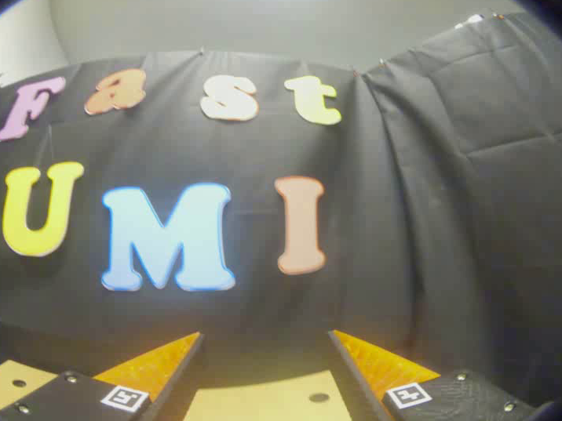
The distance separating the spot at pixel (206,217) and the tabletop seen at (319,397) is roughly 26.5 inches.
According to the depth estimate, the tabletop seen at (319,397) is 20.0 inches from the camera.
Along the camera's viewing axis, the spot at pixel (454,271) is 26.0 inches out.
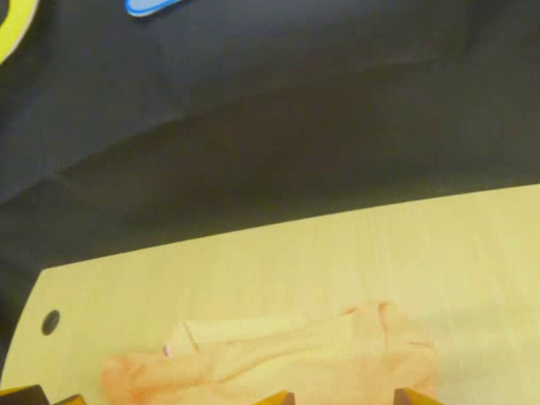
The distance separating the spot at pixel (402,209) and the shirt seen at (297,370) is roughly 11.2 inches.
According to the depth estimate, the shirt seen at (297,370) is 11.0 inches from the camera.
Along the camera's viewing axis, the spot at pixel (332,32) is 11.8 inches out.
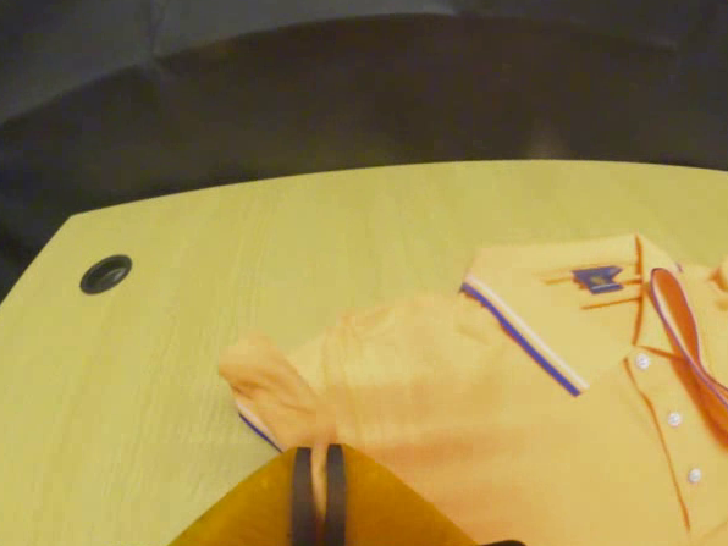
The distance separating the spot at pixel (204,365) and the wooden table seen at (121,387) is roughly 2.4 inches.
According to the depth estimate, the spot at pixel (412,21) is 13.0 inches from the camera.
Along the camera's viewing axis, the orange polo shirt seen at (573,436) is 6.3 inches out.
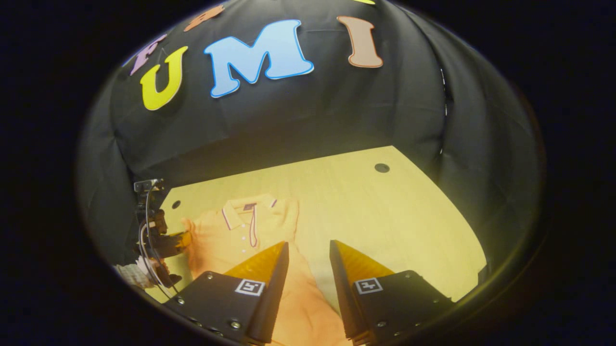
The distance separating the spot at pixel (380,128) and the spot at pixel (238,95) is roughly 23.2 inches.
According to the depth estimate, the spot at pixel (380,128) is 23.4 inches from the camera.
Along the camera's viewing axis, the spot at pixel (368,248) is 11.3 inches out.
